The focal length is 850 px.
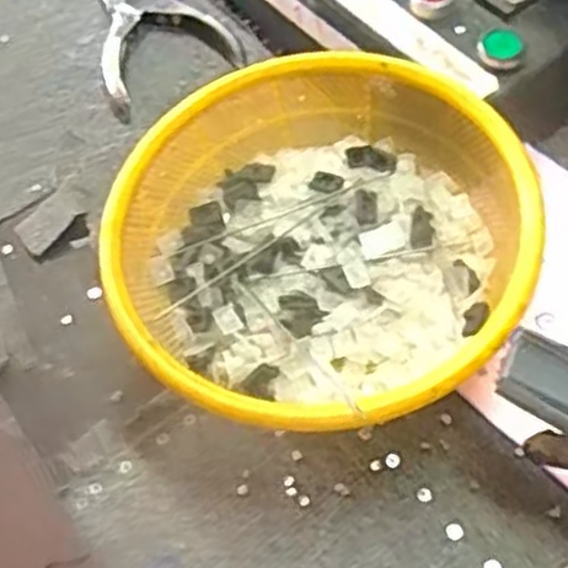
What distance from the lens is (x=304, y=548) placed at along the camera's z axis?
44.8 cm

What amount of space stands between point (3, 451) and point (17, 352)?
103.6cm

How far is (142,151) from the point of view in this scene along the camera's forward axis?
49.2cm

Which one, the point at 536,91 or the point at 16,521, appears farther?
the point at 16,521

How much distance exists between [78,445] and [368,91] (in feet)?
0.89

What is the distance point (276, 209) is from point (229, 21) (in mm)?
218

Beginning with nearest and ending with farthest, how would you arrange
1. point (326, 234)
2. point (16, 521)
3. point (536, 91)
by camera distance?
point (326, 234) < point (536, 91) < point (16, 521)

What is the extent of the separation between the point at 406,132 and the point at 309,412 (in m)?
0.22

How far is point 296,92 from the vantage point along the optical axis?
1.722 ft

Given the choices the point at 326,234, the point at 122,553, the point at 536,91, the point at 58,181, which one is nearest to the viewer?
the point at 122,553

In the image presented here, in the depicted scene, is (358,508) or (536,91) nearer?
(358,508)

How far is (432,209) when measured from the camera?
0.51m

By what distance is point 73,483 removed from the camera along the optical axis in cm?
47.4

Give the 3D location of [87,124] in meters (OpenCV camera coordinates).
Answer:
(-0.139, -0.113, 0.607)

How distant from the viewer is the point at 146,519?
46.2 centimetres

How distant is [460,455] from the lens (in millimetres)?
467

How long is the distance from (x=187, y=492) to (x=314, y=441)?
0.239 feet

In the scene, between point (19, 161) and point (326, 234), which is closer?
point (326, 234)

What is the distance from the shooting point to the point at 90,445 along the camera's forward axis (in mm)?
492

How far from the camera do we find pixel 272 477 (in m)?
0.47

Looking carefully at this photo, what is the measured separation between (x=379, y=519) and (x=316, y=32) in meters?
0.33

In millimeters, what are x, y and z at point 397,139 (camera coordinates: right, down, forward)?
(75, -95, 555)

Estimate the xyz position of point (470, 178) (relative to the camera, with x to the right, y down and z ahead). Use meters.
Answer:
(0.120, -0.068, 0.542)
